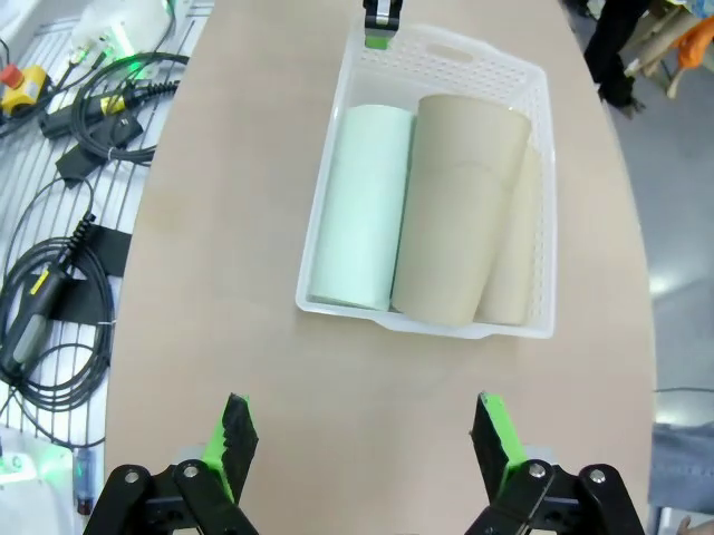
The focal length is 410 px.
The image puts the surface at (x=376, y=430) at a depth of 0.34 meters.
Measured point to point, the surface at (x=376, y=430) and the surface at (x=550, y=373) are 0.19 meters apart.
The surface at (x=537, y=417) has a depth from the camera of 0.36 meters.
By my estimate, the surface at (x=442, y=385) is 0.36 meters from the camera.
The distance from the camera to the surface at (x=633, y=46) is 1.57 meters.
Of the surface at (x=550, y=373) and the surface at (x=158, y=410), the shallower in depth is the surface at (x=158, y=410).
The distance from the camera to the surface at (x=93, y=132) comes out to 0.50 meters.
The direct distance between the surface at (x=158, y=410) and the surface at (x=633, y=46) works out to 2.48 meters.
